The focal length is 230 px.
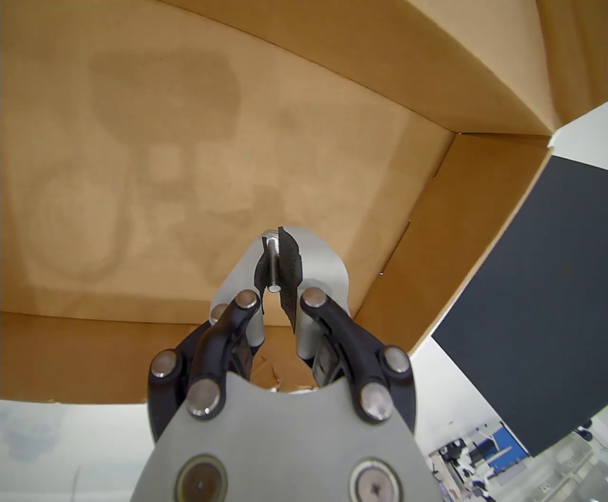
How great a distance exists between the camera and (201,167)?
136 mm

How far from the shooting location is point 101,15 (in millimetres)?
93

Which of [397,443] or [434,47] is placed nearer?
[397,443]

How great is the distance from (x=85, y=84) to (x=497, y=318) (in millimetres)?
766

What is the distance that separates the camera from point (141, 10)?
3.76 inches

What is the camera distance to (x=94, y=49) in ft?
0.323

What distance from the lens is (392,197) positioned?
0.587 feet

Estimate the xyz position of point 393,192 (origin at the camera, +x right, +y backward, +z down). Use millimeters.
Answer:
(79, -177, -40)

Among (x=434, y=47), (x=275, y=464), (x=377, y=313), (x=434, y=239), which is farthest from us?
(x=377, y=313)

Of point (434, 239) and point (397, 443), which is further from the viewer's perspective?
point (434, 239)

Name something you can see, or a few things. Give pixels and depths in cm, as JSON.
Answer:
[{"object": "small silver bolt", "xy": [272, 272], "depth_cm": 12.5}]

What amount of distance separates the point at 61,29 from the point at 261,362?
0.227 m

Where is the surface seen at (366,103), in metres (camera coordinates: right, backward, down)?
(0.047, -0.140, -0.089)

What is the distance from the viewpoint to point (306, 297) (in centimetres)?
8.7

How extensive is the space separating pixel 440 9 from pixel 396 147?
94mm

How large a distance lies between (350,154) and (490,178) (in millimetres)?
92

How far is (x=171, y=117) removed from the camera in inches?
4.74

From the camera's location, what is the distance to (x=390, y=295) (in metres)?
0.201
